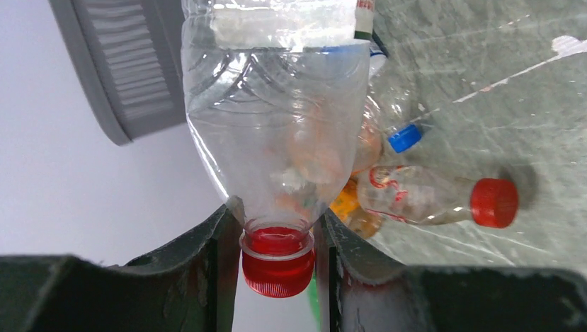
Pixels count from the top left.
Prompt: What's the 3D distance pixel (430, 165) to pixel (32, 111)? In centimeters, please. Round it. Say it as you would aloud.
Response: Seventy-one centimetres

Prompt: In this picture, how far from the camera is pixel (30, 106)? In centimeters, please. Round it. Say it as you would aloud.
Response: Fifty-nine centimetres

Prompt: How far is pixel (500, 195) located from pixel (30, 106)? In centimeters, please. Round it. Say it as you would aloud.
Response: Seventy-seven centimetres

Prompt: Estimate depth: pixel (32, 111). In centimeters, please. Round it. Say it as you would aloud.
Response: Fifty-nine centimetres

Prompt: Camera-to-pixel (500, 195) range? In centimeters, please. Round it. Say it as you would aloud.
Response: Twenty-four centimetres

Prompt: Please tell me the depth of pixel (52, 127) as seen from the camera. In centimeters, please. Round it. Say it as you would aloud.
Response: Fifty-nine centimetres

Prompt: Tell me the distance between the camera and pixel (566, 135). In centimeters, please. Round it. Say it as you would aloud.
Response: Twenty-one centimetres

